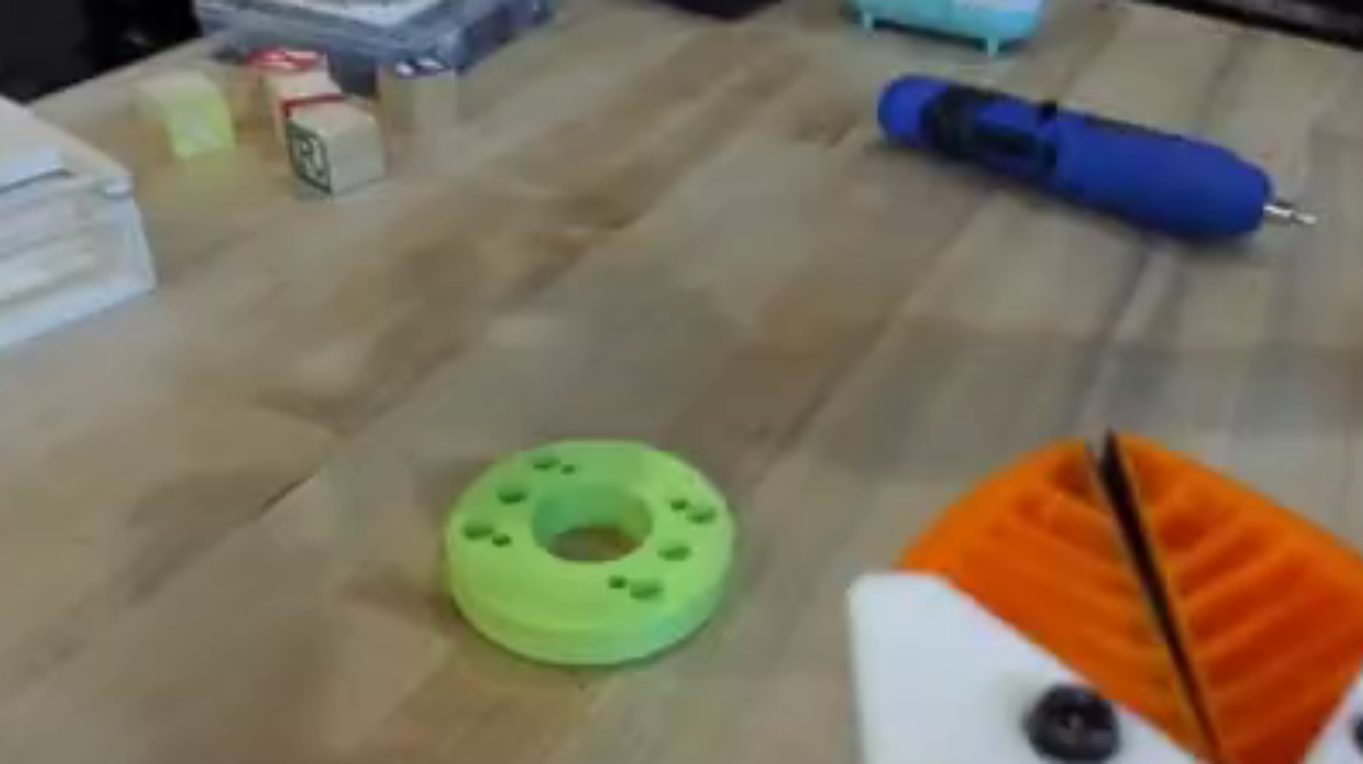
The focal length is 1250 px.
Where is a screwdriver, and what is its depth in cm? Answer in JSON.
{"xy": [1171, 184], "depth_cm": 60.4}
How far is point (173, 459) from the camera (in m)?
0.43
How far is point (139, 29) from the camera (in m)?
2.54
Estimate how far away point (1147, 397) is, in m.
0.51
